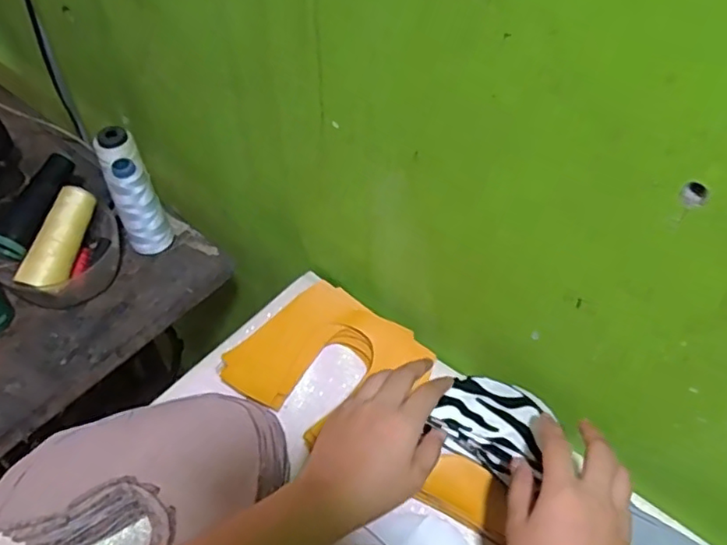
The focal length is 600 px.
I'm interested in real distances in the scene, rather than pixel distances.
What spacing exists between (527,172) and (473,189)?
0.046m

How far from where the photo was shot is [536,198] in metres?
0.383

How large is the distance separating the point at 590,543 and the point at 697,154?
0.756 feet

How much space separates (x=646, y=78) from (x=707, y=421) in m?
0.244

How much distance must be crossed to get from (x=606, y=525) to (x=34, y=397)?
50.0 cm

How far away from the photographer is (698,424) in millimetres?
407

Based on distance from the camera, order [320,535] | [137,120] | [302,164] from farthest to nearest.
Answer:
[137,120] → [302,164] → [320,535]

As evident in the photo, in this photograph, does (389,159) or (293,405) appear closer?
(389,159)

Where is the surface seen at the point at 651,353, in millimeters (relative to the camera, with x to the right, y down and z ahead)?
(190, 53, 393)

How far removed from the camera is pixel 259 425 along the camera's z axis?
483 millimetres

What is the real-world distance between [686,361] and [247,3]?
404mm

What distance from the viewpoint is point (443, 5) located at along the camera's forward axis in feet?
1.112

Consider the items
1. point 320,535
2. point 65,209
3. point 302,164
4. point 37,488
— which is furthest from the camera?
point 65,209

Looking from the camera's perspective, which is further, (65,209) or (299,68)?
(65,209)

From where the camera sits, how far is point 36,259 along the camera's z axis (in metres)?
0.586

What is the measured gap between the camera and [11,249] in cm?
59.8

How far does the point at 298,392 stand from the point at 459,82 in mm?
319

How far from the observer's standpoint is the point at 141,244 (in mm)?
650

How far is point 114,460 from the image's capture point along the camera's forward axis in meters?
0.447

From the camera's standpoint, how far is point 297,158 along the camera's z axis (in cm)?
54.9

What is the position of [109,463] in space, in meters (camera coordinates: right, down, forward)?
(-0.188, 0.142, 0.446)

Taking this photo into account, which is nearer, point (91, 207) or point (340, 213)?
point (340, 213)

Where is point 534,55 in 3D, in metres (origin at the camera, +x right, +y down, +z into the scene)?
(0.093, -0.118, 0.324)
